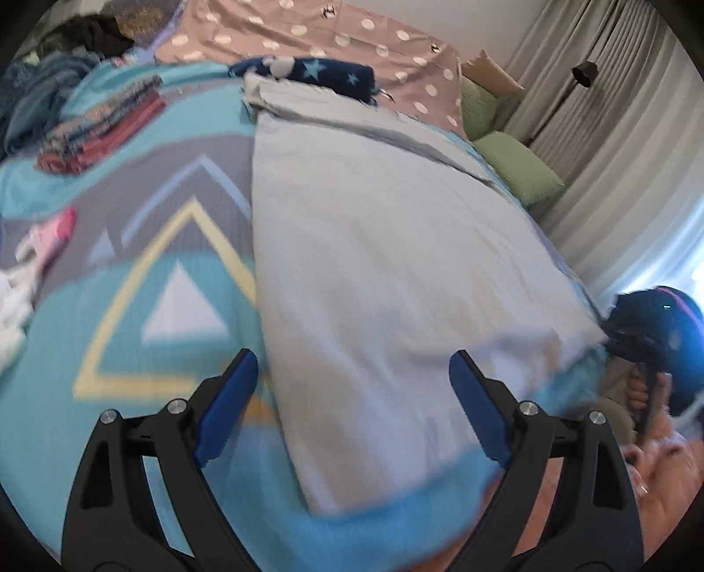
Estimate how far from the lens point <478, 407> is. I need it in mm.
approx. 82 mm

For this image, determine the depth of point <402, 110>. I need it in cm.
approx. 92.1 cm

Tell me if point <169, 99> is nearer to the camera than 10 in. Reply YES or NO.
NO

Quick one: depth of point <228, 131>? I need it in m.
approx. 0.232 m

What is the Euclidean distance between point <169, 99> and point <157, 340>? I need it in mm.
approx. 531 mm

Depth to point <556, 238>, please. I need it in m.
approx. 1.146 m

